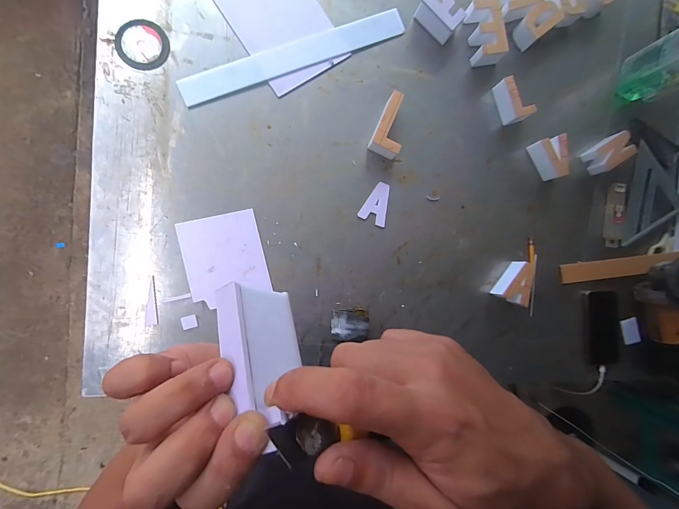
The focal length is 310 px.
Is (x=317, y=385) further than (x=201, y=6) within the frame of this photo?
No

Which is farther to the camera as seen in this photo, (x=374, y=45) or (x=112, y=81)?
(x=374, y=45)

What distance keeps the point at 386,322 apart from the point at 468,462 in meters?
0.499

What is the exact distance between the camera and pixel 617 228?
722 millimetres

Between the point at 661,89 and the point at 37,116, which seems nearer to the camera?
the point at 661,89

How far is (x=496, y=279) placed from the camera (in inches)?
26.42

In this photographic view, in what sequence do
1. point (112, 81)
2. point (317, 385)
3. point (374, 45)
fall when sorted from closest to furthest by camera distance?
point (317, 385) < point (112, 81) < point (374, 45)

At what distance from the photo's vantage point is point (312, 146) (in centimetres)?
62.1

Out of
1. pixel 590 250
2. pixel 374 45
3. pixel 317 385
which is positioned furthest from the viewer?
pixel 590 250

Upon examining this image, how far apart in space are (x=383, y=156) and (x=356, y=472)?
23.33 inches

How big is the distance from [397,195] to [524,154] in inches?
12.26

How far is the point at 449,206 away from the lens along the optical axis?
25.87 inches

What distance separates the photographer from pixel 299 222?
2.001 feet

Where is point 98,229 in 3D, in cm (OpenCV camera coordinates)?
(-42.4, -4.5, 55.4)

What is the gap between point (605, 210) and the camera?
2.378ft

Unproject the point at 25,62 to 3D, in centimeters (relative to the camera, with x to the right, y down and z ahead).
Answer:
(-125.6, -77.0, 125.7)

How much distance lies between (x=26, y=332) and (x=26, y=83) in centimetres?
99.4

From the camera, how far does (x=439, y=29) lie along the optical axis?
639 mm

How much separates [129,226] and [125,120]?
7.56 inches

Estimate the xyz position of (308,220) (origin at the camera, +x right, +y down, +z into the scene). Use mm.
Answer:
(-61, -66, 613)

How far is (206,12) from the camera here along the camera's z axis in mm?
590

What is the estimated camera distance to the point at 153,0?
57.8 cm

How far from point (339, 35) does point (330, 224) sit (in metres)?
0.378
